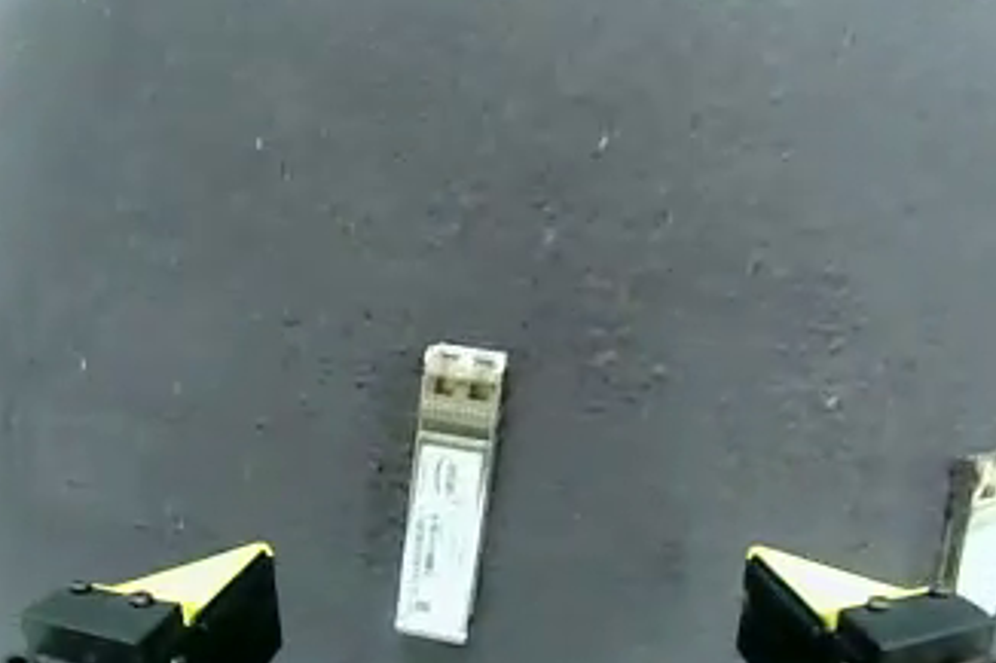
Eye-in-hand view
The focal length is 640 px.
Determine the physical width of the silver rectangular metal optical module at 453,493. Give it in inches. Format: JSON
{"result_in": 0.5}
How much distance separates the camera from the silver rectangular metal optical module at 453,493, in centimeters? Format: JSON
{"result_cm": 10.9}
